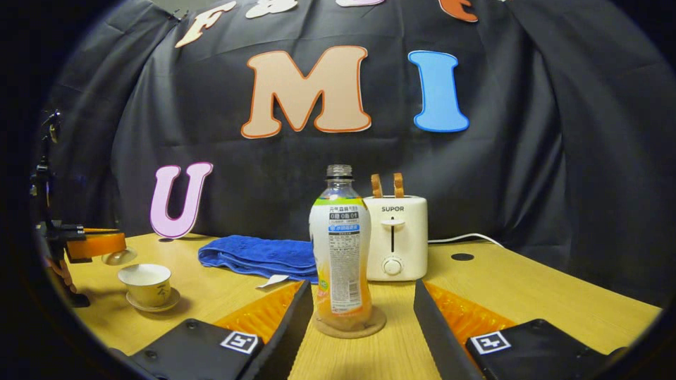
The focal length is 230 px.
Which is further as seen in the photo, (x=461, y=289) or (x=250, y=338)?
(x=461, y=289)

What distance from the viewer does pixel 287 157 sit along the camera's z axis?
0.628 m

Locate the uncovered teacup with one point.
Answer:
(146, 282)

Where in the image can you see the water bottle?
(340, 249)

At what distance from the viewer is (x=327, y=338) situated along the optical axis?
212 mm

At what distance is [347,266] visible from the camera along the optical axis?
0.667 ft

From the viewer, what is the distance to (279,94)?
0.578 meters

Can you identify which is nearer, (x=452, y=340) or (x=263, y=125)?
(x=452, y=340)

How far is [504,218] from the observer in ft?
1.752

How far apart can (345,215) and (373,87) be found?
51.6 centimetres

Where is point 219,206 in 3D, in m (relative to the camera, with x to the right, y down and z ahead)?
(-0.404, 0.062, 0.694)

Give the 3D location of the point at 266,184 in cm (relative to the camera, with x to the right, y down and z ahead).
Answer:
(-21.7, -1.9, 65.6)

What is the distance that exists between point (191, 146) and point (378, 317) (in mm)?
815

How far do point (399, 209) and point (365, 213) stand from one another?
0.167 meters

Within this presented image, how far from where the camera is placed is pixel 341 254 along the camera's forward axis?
0.661 feet

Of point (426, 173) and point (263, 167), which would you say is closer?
point (426, 173)

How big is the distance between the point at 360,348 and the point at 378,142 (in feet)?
1.769

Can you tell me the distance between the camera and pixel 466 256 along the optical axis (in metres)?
0.458

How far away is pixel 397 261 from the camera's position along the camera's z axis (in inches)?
13.99
